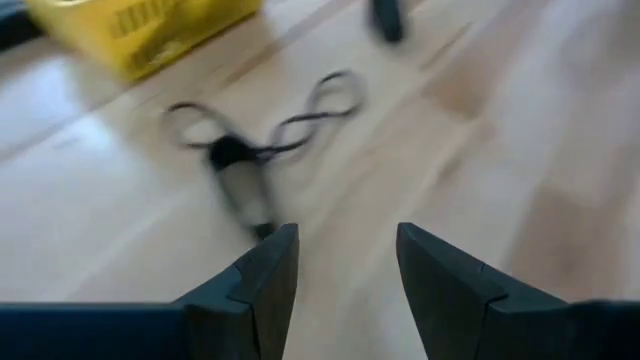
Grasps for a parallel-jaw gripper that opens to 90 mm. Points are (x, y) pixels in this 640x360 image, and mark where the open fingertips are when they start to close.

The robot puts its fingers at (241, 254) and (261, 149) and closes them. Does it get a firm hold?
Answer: Yes

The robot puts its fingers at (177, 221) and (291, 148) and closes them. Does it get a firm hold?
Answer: Yes

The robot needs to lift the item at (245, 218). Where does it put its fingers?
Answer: [[201, 215], [288, 176]]

